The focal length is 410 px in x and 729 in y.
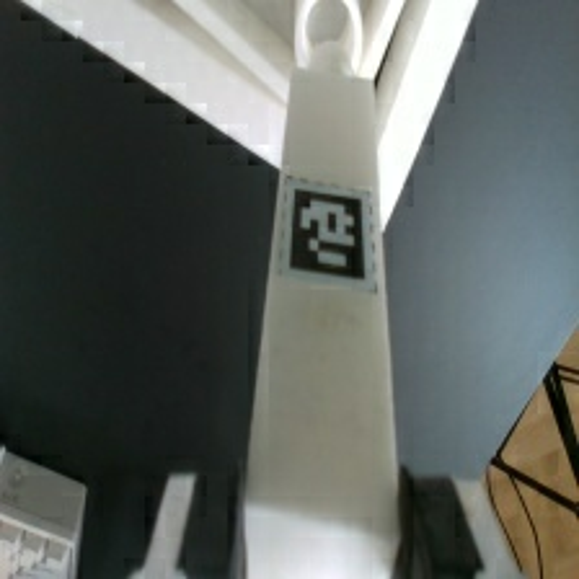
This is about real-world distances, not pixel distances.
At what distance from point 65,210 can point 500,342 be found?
1.040 ft

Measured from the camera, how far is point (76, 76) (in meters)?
0.238

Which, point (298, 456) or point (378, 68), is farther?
point (378, 68)

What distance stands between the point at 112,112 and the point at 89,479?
223 mm

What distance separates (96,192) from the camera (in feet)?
0.875

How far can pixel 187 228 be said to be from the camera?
0.276 meters

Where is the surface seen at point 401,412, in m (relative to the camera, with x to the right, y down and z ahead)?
(0.091, 0.060, 0.344)

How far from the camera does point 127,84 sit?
0.787 ft

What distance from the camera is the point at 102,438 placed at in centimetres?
35.8

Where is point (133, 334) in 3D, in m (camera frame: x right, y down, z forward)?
(-0.123, 0.021, 0.312)

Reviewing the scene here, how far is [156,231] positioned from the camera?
0.278 meters

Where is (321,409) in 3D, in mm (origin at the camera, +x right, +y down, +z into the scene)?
(6, 14, 81)

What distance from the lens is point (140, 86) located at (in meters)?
0.240

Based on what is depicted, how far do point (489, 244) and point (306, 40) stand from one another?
192mm

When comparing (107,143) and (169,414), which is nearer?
(107,143)

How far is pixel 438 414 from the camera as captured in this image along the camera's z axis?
0.345 metres

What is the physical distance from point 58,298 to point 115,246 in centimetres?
5.6

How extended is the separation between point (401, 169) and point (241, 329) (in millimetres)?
140

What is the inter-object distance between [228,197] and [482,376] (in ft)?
0.709

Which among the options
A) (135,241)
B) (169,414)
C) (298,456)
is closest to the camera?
(298,456)

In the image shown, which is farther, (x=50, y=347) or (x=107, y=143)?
(x=50, y=347)

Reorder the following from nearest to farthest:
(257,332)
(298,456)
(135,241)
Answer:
(298,456), (135,241), (257,332)

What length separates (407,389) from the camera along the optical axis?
335 millimetres
